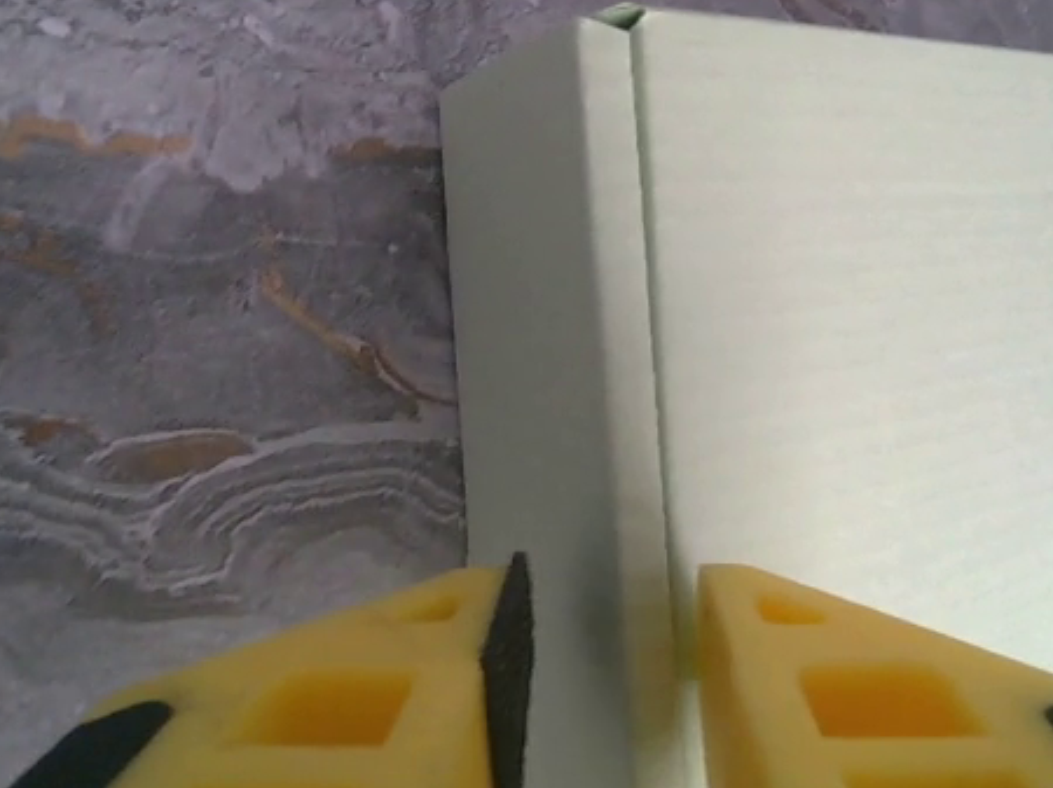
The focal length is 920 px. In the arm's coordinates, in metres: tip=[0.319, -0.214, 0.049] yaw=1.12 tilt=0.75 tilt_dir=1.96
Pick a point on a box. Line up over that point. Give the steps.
Box: at (958, 410)
Spot straight below the gripper: (604, 615)
Gap right in the image ≈ 0.049 m
Gap up in the image ≈ 0.019 m
Image right, in the arm's axes = (cos(yaw), sin(yaw)) = (cos(1.12), sin(1.12)) = (0.436, 0.900)
Image up, in the arm's axes = (-sin(yaw), cos(yaw)) = (-0.900, 0.436)
Move = gap right * image right + gap up * image up = 0.049 * (0.436, 0.900) + 0.019 * (-0.900, 0.436) = (0.004, 0.052) m
New position = tip + move = (0.319, -0.214) + (0.004, 0.052) = (0.323, -0.162) m
Distance to move = sqrt(0.004^2 + 0.052^2) = 0.052 m
Lined up before moving (within 0.02 m)? 0.052 >= 0.02, so no
